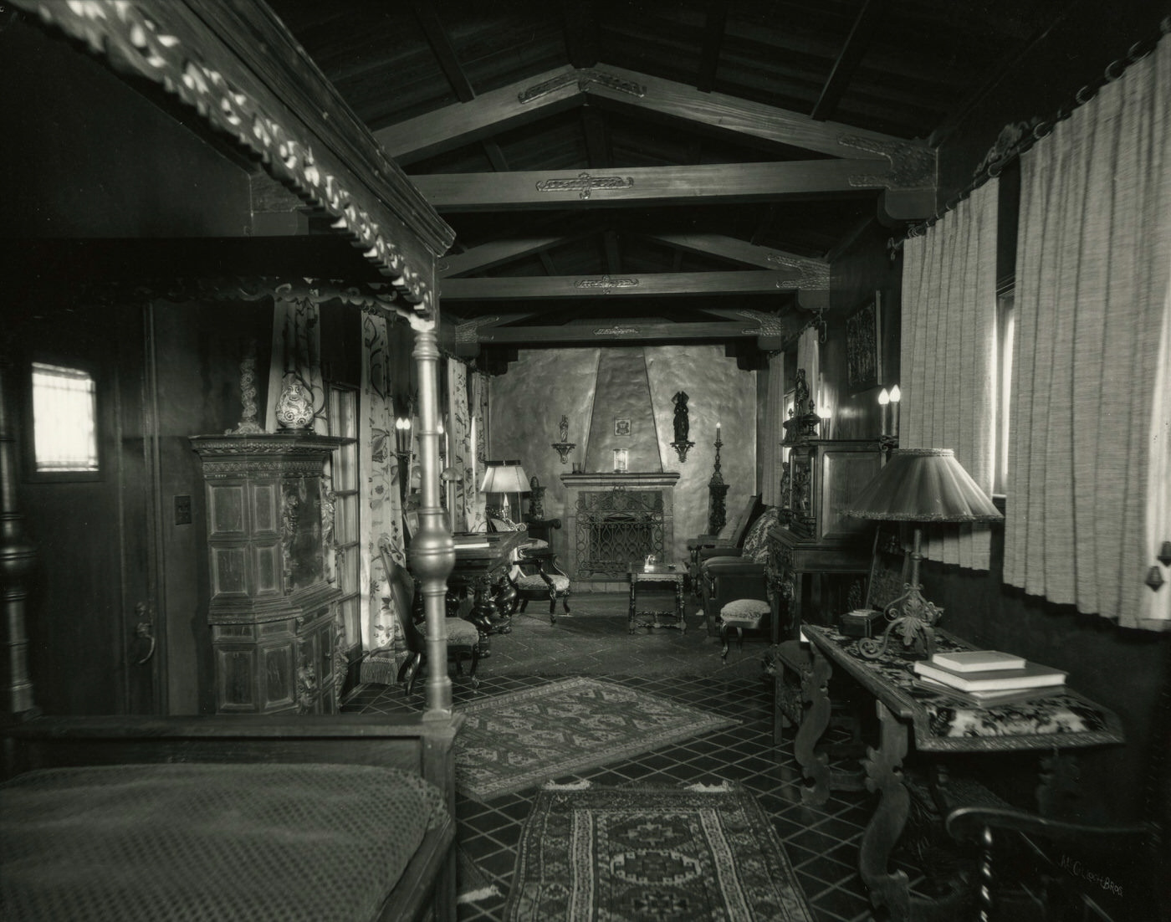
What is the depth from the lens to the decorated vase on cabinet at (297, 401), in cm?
392.8
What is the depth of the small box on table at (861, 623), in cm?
330.3
